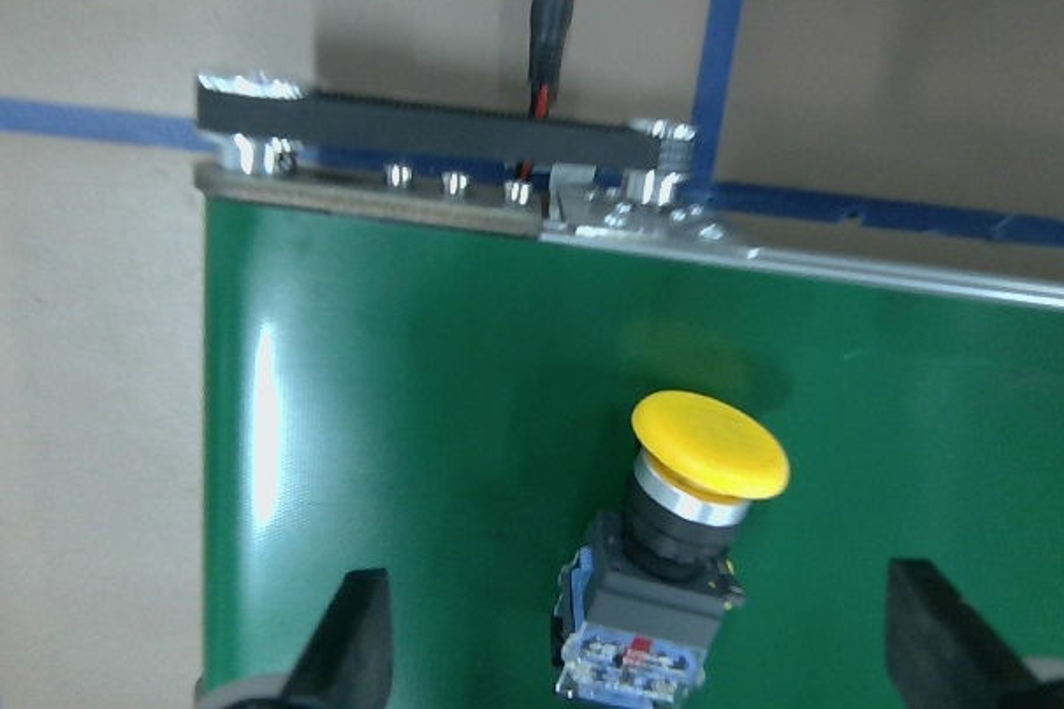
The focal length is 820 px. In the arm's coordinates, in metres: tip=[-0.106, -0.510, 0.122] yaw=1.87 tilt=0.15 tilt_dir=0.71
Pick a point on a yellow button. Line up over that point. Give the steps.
Yellow button: pixel (697, 435)
Spot straight below the gripper: (603, 458)
Offset right in the picture: about 0.021 m
Offset up in the picture: about 0.013 m
Picture right, in the arm's axes = (cos(yaw), sin(yaw)) = (cos(1.87), sin(1.87)) = (-0.295, 0.956)
Picture up, in the arm's axes = (-sin(yaw), cos(yaw)) = (-0.956, -0.295)
Move = offset right * picture right + offset up * picture up = 0.021 * (-0.295, 0.956) + 0.013 * (-0.956, -0.295) = (-0.019, 0.016) m
Goal = tip + move = (-0.106, -0.510) + (-0.019, 0.016) = (-0.125, -0.494) m
Distance to move = sqrt((-0.019)^2 + 0.016^2) = 0.025 m
Lined up to begin with (within 0.02 m)? 0.025 >= 0.02, so no
